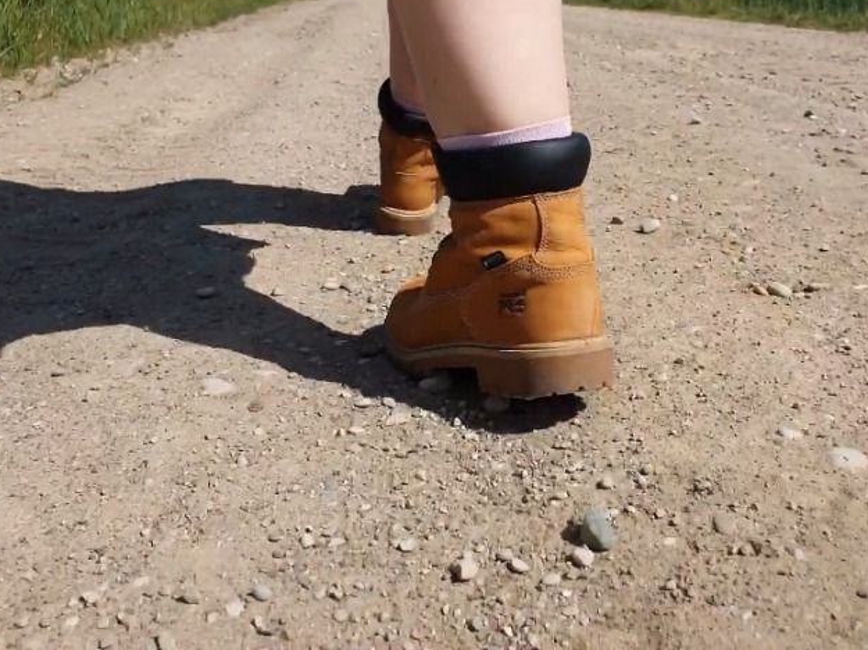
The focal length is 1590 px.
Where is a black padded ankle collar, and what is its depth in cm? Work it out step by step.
Location: (514, 168)
Endpoints: (440, 177), (590, 160)
Span in pixels = √((590 - 440)² + (177 - 160)²) = 151 px
Actual span ≈ 9.8 cm
Depth = focal length · actual span / span in pixels = 1590 · 9.8 / 151 = 103.2 cm
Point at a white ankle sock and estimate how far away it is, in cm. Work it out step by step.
Location: (510, 136)
Endpoints: (440, 146), (570, 127)
Span in pixels = √((570 - 440)² + (146 - 127)²) = 131 px
Actual span ≈ 8.5 cm
Depth = focal length · actual span / span in pixels = 1590 · 8.5 / 131 = 103.2 cm
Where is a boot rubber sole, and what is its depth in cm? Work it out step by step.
Location: (520, 365)
Endpoints: (395, 363), (611, 368)
Span in pixels = √((611 - 395)² + (368 - 363)²) = 216 px
Actual span ≈ 14.2 cm
Depth = focal length · actual span / span in pixels = 1590 · 14.2 / 216 = 104.5 cm
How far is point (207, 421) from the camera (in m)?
1.063
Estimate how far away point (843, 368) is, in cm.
110.3
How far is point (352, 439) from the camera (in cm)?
104.2
